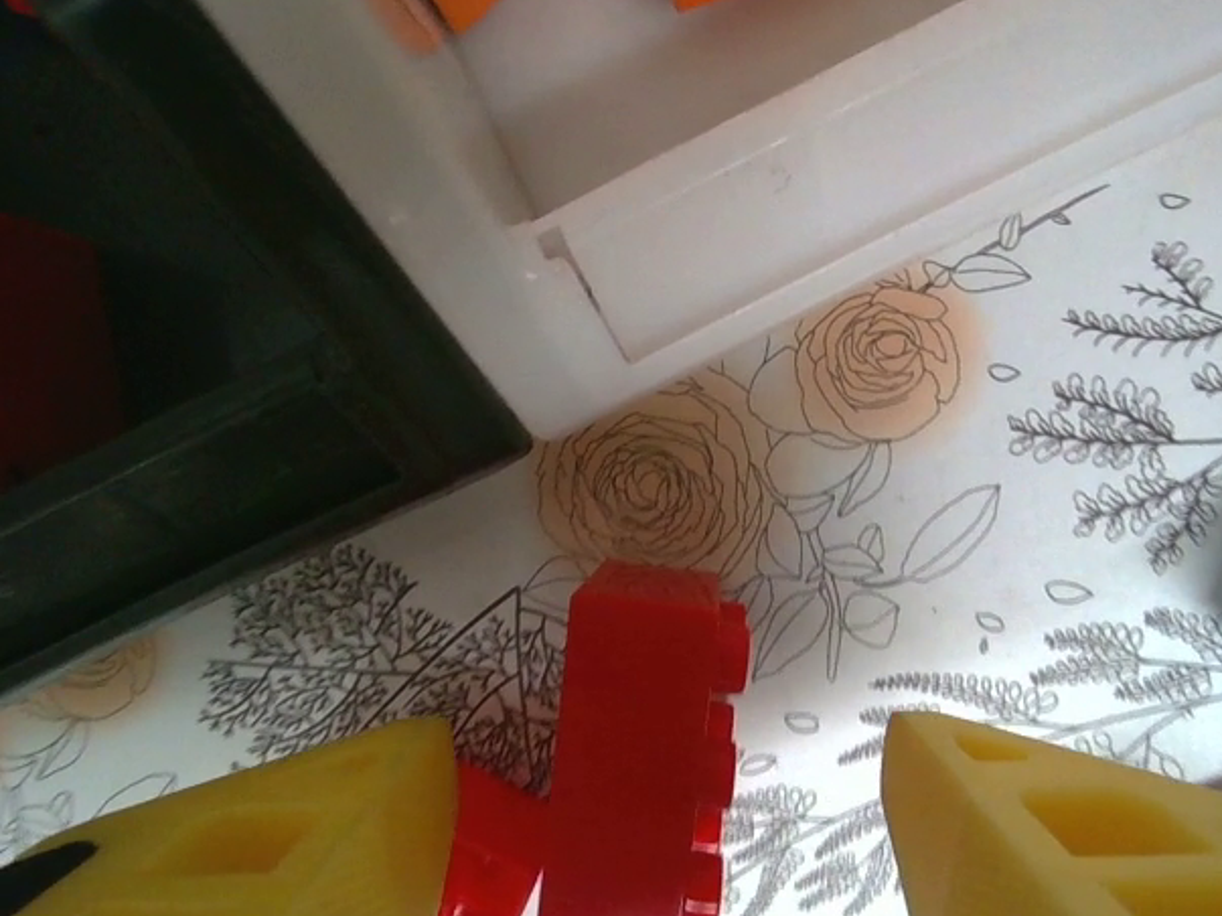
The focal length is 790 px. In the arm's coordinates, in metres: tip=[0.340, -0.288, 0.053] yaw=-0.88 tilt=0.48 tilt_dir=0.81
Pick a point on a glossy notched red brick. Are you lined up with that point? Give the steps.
Glossy notched red brick: at (645, 673)
Where the gripper would land: (672, 740)
Error right in the image ≈ -0.004 m
Error up in the image ≈ 0.008 m
Image right, in the arm's axes = (cos(yaw), sin(yaw)) = (cos(-0.88), sin(-0.88)) = (0.637, -0.771)
Image up, in the arm's axes = (-sin(yaw), cos(yaw)) = (0.771, 0.637)
Move = error right × image right + error up × image up = -0.004 × (0.637, -0.771) + 0.008 × (0.771, 0.637) = (0.004, 0.008) m
Goal = tip + move = (0.340, -0.288) + (0.004, 0.008) = (0.344, -0.280) m
Distance to move = √(0.004² + 0.008²) = 0.009 m
Lined up (within 0.02 m)? 0.009 < 0.02, so yes
